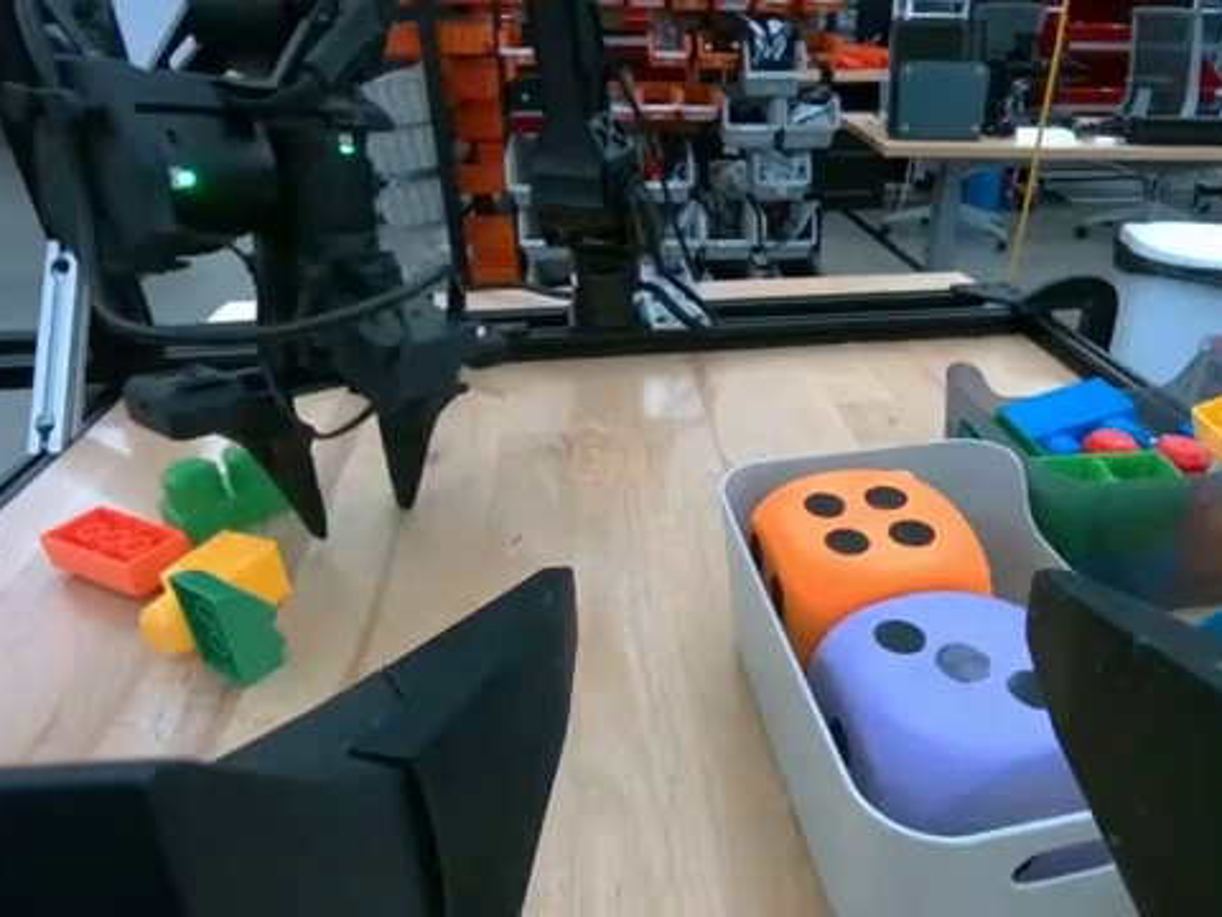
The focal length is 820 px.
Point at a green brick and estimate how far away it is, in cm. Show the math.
Pixel: (235, 635)
Edge pixels: (215, 577), (256, 679)
Apparent size = √((256 - 215)² + (679 - 577)²) = 110 px
True size ≈ 4.8 cm
Distance = focal length · true size / apparent size = 820 · 4.8 / 110 = 35.8 cm
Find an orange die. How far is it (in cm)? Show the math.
Pixel: (864, 538)
Edge pixels: (767, 584), (954, 511)
Apparent size = √((954 - 767)² + (584 - 511)²) = 201 px
True size ≈ 8.0 cm
Distance = focal length · true size / apparent size = 820 · 8.0 / 201 = 32.6 cm
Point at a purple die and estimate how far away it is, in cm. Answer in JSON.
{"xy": [925, 691], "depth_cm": 23.9}
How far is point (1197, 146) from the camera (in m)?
2.315
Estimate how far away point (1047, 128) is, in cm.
238.0
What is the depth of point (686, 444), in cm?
54.6
